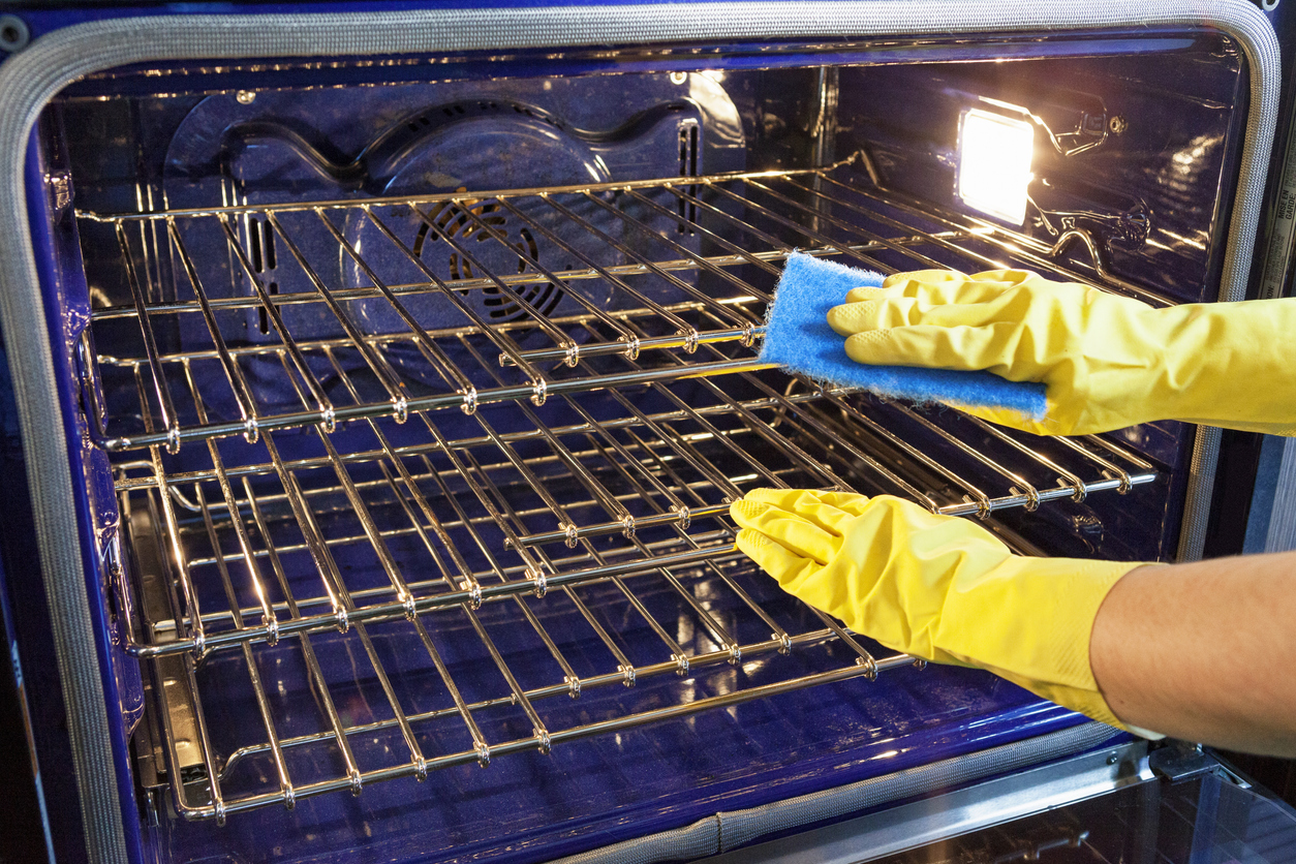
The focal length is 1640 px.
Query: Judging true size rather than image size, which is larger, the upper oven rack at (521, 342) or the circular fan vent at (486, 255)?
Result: upper oven rack
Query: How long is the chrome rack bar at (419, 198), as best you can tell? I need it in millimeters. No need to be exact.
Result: 513
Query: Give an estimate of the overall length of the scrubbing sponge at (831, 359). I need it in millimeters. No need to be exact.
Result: 152
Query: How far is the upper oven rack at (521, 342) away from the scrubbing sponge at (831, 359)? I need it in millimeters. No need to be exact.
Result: 393
